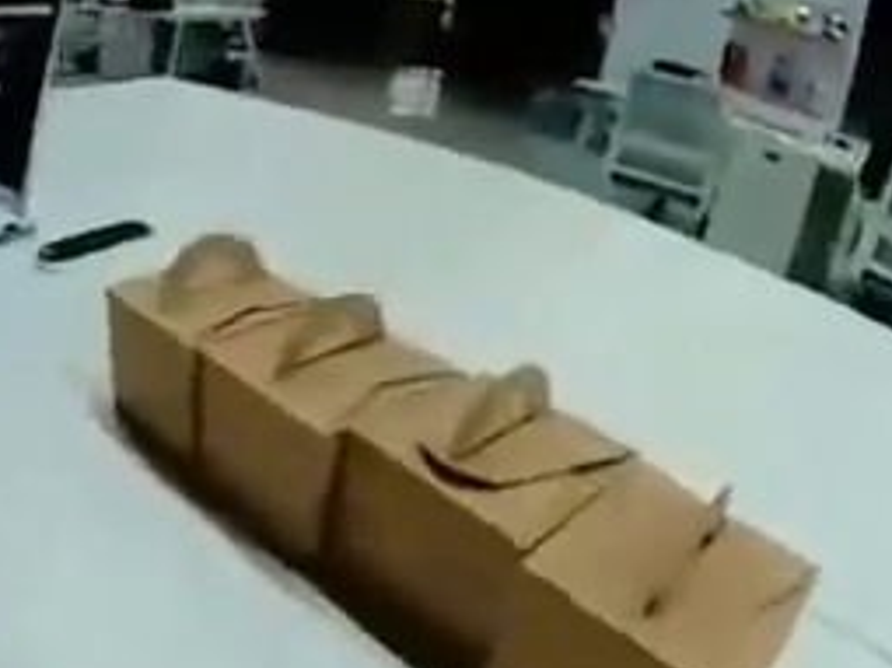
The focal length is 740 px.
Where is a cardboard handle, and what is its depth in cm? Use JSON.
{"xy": [337, 323], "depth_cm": 35.3}
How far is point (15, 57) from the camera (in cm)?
63.5
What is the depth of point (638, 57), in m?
4.381
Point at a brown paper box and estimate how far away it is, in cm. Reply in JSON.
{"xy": [288, 375], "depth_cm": 34.0}
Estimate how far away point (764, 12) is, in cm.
306.2
